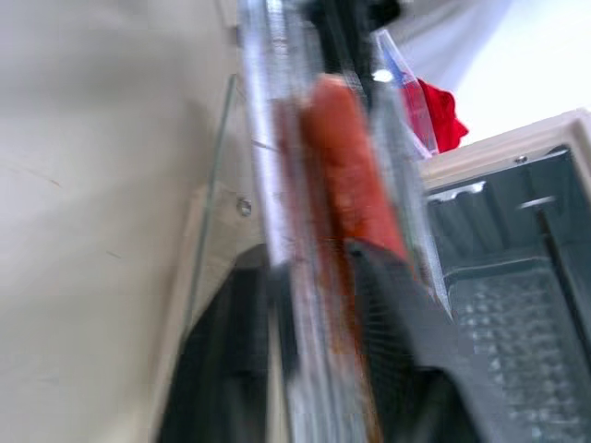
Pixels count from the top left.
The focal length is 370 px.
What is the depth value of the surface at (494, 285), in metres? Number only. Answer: 0.360
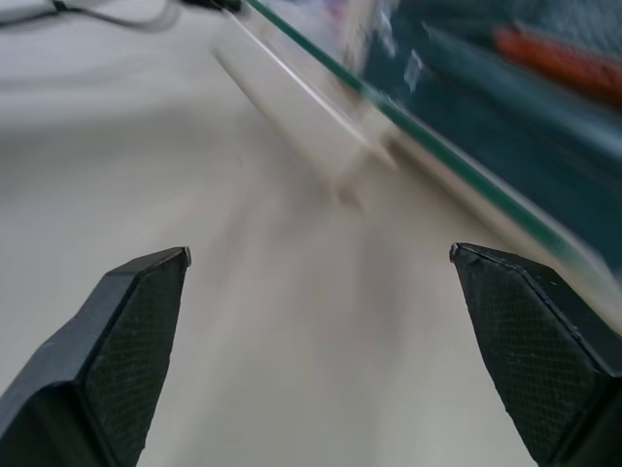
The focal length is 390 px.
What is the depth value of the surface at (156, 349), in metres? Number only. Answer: 0.079
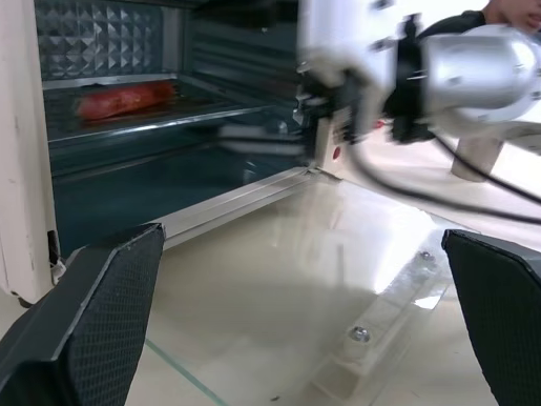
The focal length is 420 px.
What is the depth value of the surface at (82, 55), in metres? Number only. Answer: 0.387
